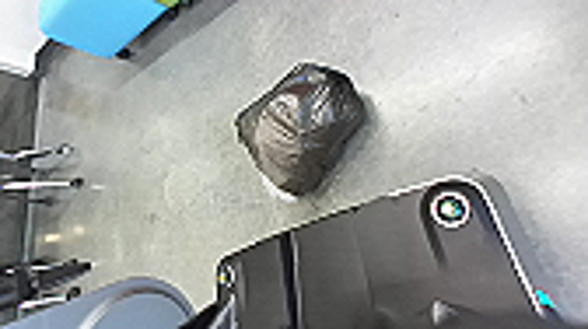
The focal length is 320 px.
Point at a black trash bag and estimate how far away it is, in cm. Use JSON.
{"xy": [295, 127], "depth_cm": 80.2}
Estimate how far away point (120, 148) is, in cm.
176.8
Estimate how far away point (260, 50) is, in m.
1.213
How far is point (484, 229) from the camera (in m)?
0.466
